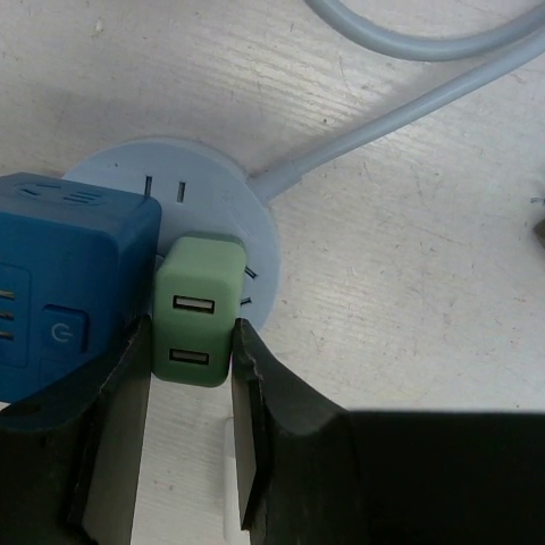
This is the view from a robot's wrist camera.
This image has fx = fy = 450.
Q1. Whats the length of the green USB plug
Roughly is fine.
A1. 0.05 m.

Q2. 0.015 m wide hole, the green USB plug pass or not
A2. No.

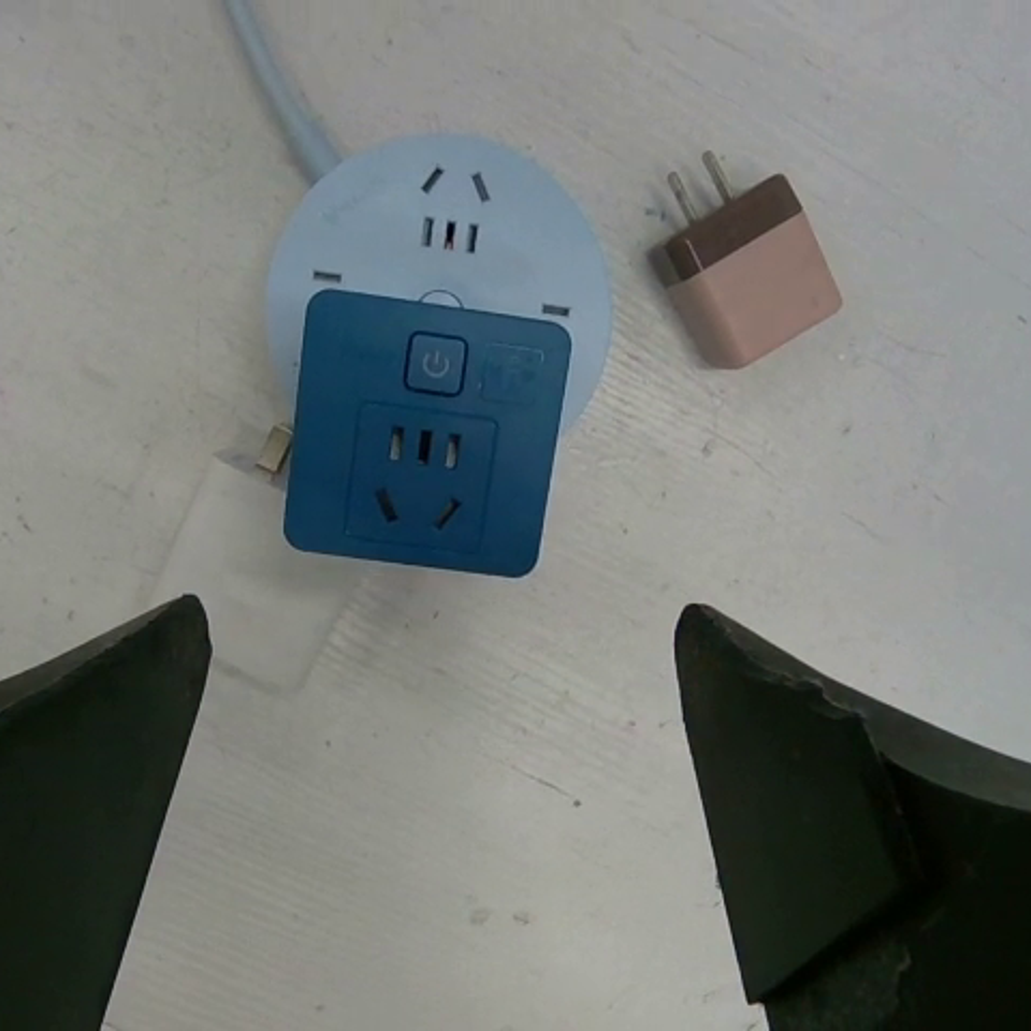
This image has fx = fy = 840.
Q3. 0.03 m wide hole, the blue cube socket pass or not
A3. No.

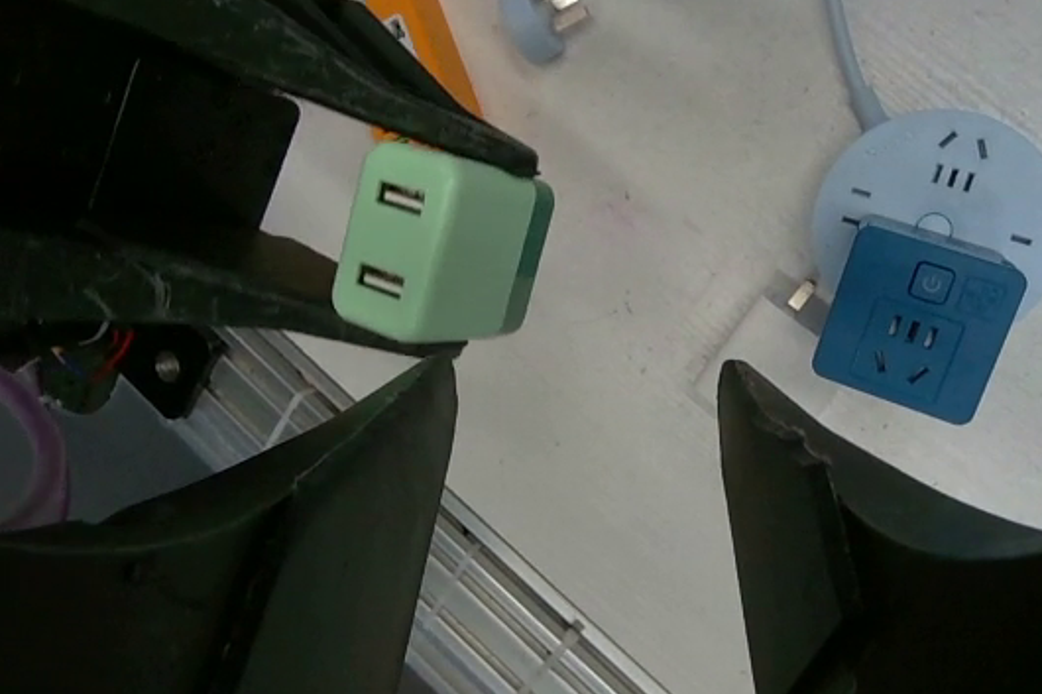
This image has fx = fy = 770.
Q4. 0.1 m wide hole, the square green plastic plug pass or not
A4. Yes.

